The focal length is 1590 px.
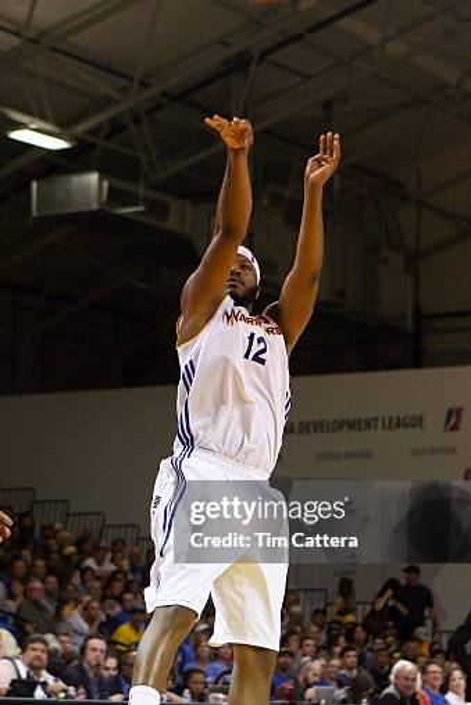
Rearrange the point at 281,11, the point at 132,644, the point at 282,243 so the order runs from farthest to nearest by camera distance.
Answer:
the point at 282,243 → the point at 281,11 → the point at 132,644

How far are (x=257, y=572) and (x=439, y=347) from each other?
24.1m

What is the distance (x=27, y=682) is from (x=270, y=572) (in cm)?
747

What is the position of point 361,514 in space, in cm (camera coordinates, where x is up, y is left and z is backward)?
(-242, -189, -2382)

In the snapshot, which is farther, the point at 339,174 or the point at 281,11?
the point at 339,174

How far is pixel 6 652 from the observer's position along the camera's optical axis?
14942 millimetres

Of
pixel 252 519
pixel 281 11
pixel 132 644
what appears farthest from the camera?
pixel 281 11

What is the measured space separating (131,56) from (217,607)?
56.4 feet

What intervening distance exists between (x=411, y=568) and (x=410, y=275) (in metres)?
8.62

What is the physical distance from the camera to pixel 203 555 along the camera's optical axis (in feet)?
18.7

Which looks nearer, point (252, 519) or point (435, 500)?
point (252, 519)

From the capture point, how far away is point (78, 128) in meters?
21.5

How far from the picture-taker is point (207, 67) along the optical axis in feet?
74.2

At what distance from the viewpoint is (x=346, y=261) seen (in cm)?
2743

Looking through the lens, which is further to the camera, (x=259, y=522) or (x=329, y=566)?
(x=329, y=566)

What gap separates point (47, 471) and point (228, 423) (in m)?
20.8

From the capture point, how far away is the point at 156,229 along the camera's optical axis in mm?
23553

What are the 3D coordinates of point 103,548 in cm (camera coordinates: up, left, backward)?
(-270, 181, -2188)

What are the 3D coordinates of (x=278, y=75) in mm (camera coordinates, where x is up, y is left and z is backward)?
(4152, -645, -23965)

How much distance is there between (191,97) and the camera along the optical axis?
78.9ft

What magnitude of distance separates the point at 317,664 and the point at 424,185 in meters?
14.3

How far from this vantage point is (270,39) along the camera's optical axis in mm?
22391

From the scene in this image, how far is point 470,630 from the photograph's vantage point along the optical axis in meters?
14.5
